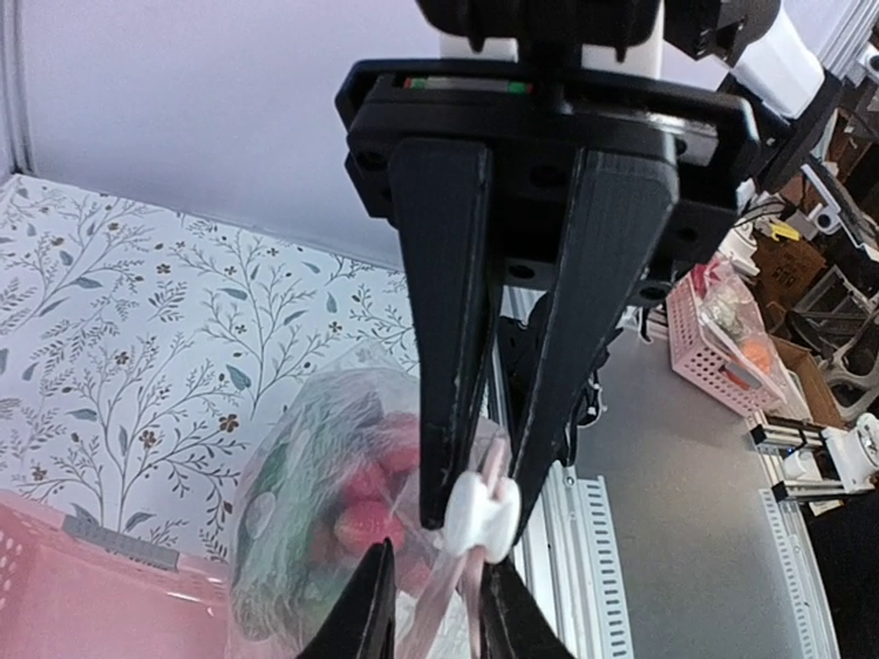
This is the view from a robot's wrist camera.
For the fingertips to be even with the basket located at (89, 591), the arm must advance 2.7 inches.
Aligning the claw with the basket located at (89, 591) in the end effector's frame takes 10.0 inches to the left and 7.6 inches down.
